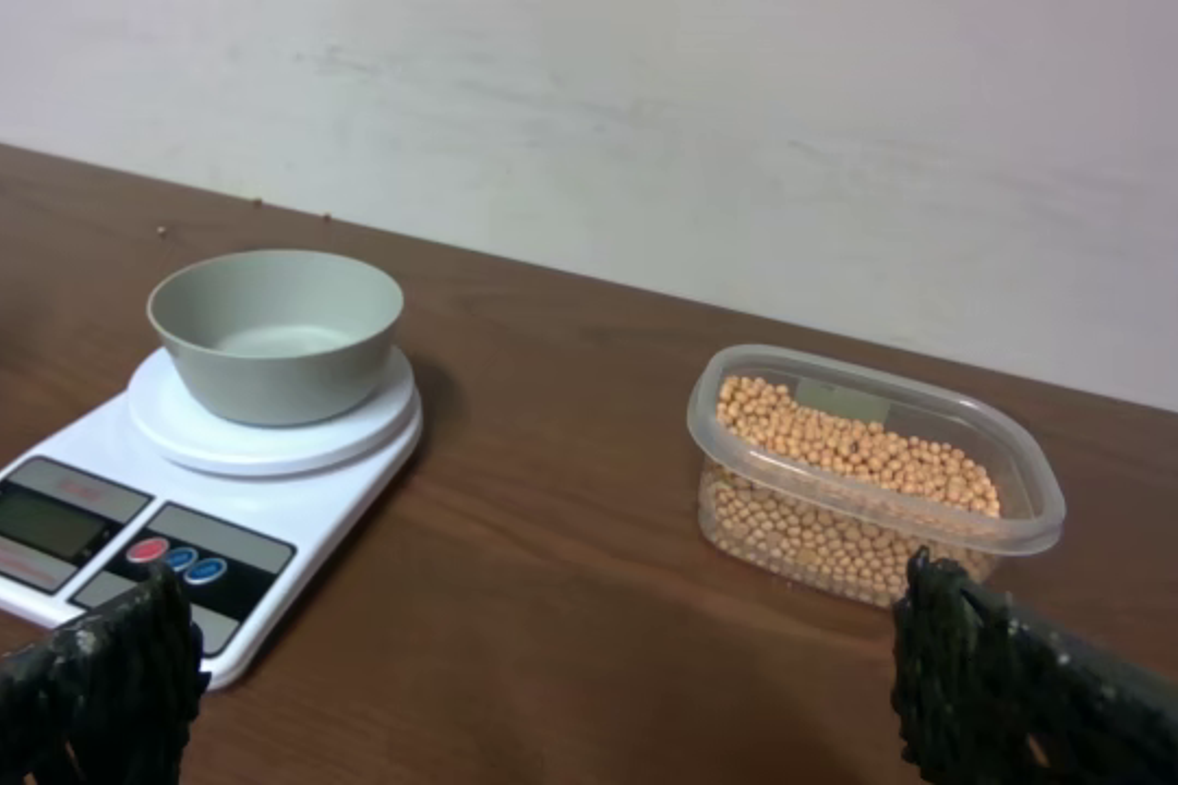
Prompt: Would a 41 millimeters slot accommodate the bowl located at (271, 319) widthwise? Write 1 for yes and 0 for no.
Response: 0

Prompt: What is the depth value of the bowl located at (271, 319)? No need to be exact. Reply in plain English.
Response: The scene depth at the bowl located at (271, 319) is 392 millimeters.

Prompt: Tell me the distance between the bowl located at (271, 319) and the white scale located at (160, 482). No need to be exact. Reply in plain English.
Response: The bowl located at (271, 319) and the white scale located at (160, 482) sit about 114 millimeters from each other.

